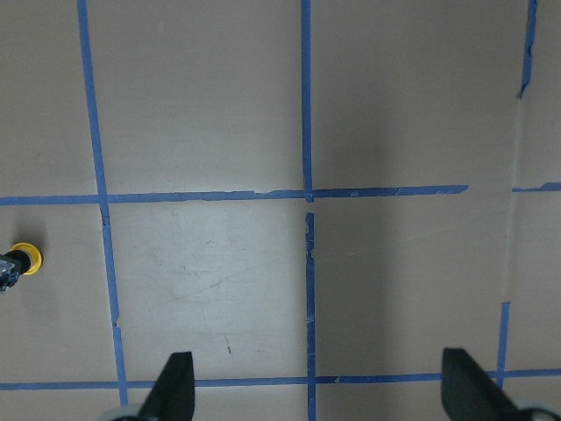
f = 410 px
<question>Report the depth value at the spot at column 468, row 337.
Options: 0.19 metres | 0.51 metres | 0.84 metres | 0.31 metres</question>
<answer>0.51 metres</answer>
<question>Looking at this photo, is the spot at column 233, row 340 or the spot at column 301, row 30 farther from where the picture was taken?
Options: the spot at column 301, row 30 | the spot at column 233, row 340</question>
<answer>the spot at column 233, row 340</answer>
<question>distance from camera to the spot at column 376, row 252?
Options: 0.49 metres | 0.28 metres | 0.16 metres | 0.09 metres</question>
<answer>0.49 metres</answer>
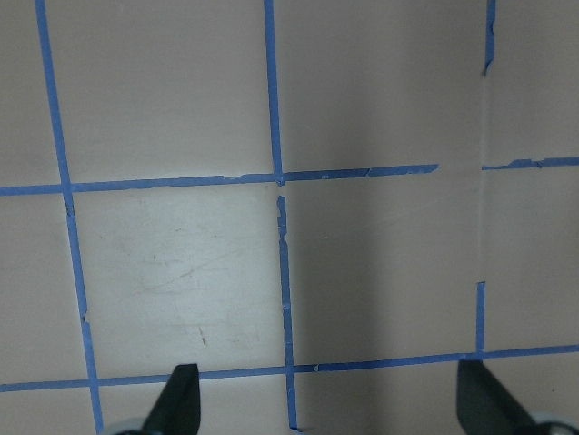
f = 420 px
<question>Report the depth value at the spot at column 543, row 225.
Options: 0.51 metres | 0.27 metres</question>
<answer>0.51 metres</answer>
<question>Looking at this photo, is the spot at column 521, row 409 or the spot at column 389, row 71 farther from where the picture was taken?
Options: the spot at column 521, row 409 | the spot at column 389, row 71</question>
<answer>the spot at column 389, row 71</answer>
<question>distance from camera to the spot at column 20, row 197?
Options: 0.48 metres | 1.03 metres | 0.22 metres | 2.24 metres</question>
<answer>0.48 metres</answer>
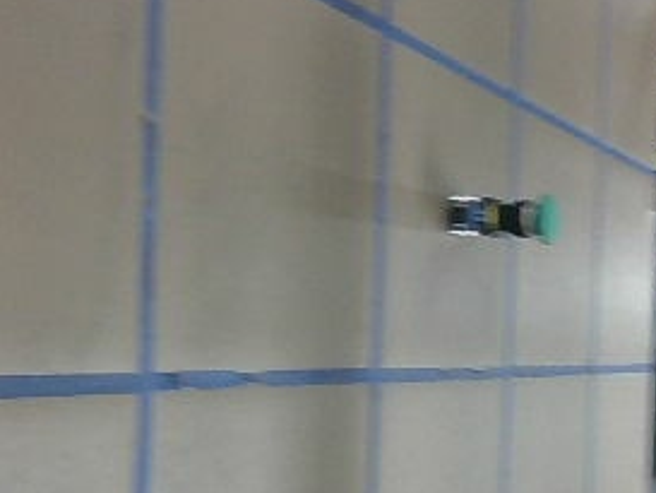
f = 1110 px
<question>Report the depth value at the spot at column 347, row 42.
Options: 0.57 metres | 2.62 metres | 1.22 metres | 0.27 metres</question>
<answer>0.57 metres</answer>
<question>Looking at this photo, is the spot at column 51, row 446 or the spot at column 604, row 304 farther from where the picture was taken?
Options: the spot at column 51, row 446 | the spot at column 604, row 304</question>
<answer>the spot at column 604, row 304</answer>
<question>distance from camera to the spot at column 25, row 333?
Options: 0.77 metres | 0.24 metres | 0.13 metres | 0.43 metres</question>
<answer>0.43 metres</answer>
